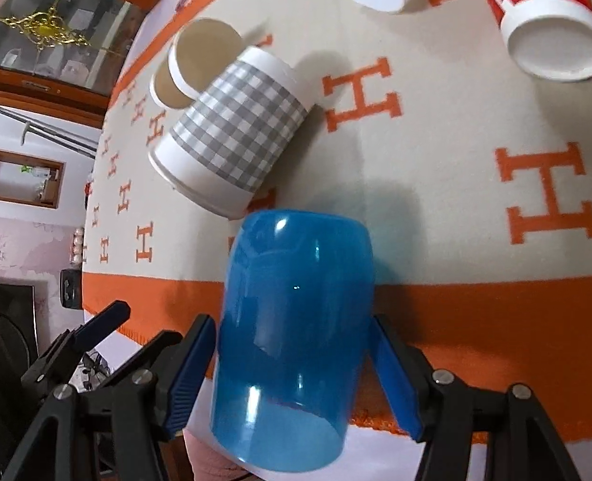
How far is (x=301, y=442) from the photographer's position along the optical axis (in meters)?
0.095

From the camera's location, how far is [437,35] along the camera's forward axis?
0.397 feet

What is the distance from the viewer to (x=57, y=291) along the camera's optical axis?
4.166ft

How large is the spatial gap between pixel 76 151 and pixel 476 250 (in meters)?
1.667

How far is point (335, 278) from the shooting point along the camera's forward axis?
103 mm

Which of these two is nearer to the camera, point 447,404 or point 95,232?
point 447,404

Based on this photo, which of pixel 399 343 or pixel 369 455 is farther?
pixel 369 455

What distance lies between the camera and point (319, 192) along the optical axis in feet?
0.528

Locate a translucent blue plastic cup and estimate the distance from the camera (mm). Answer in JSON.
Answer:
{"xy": [290, 343], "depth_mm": 100}

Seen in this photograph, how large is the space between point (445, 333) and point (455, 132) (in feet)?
0.306

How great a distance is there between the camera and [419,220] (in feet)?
0.412

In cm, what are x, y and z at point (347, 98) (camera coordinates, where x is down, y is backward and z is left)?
(-8.4, -15.5, -3.1)

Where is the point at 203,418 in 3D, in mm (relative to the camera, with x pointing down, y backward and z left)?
(154, -209, 80)

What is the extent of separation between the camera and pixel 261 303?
0.104m

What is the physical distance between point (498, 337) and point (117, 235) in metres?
0.435

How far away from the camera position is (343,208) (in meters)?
0.151

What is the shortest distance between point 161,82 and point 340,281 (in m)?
0.232

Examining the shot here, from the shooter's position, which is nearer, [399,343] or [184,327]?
[399,343]
